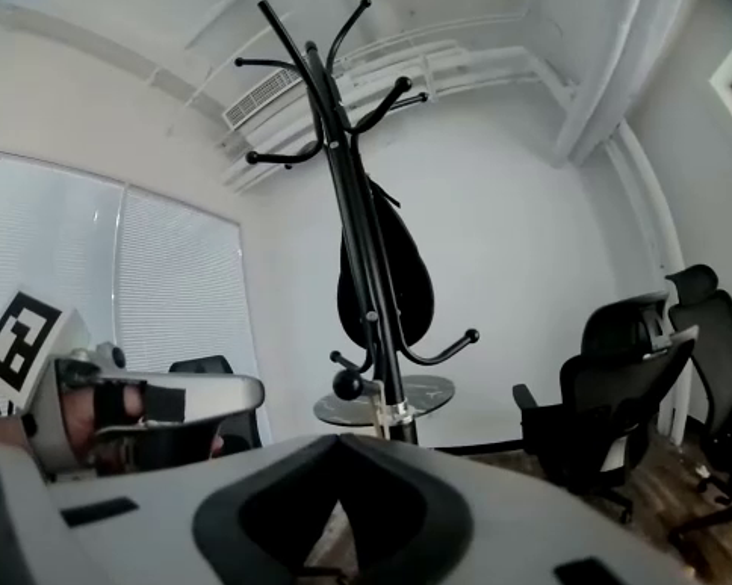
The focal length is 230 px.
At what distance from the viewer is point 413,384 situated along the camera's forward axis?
48.74 inches

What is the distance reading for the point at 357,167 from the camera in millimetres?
305

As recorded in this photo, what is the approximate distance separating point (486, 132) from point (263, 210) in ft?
7.406

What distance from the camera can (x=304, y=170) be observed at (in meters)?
2.210

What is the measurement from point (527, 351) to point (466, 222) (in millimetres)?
968

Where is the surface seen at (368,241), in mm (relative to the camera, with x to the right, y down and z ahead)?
(3, -63, 282)

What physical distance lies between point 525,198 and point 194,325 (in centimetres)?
257.2

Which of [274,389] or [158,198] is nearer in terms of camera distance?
[158,198]

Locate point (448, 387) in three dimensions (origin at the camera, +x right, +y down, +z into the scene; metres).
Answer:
(0.439, 0.485, 1.108)

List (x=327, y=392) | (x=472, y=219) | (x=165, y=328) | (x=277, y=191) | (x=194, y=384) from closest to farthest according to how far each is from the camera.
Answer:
1. (x=194, y=384)
2. (x=165, y=328)
3. (x=472, y=219)
4. (x=327, y=392)
5. (x=277, y=191)

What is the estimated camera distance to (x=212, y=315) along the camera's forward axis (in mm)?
1548

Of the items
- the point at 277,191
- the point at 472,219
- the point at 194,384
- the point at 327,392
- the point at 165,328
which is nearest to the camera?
the point at 194,384

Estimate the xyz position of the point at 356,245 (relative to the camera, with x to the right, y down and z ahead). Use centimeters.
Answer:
(-1.1, -5.8, 28.0)

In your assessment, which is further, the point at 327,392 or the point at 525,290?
the point at 327,392

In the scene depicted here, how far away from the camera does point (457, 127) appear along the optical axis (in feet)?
5.648

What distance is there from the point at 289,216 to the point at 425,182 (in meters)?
1.309

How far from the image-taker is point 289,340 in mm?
1977

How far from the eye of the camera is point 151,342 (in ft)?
3.447

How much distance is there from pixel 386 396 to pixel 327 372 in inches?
66.61

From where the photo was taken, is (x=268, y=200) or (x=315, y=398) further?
(x=268, y=200)

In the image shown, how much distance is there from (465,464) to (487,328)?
5.230 feet

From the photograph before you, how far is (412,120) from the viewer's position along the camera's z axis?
1.869 metres

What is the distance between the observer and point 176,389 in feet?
0.304
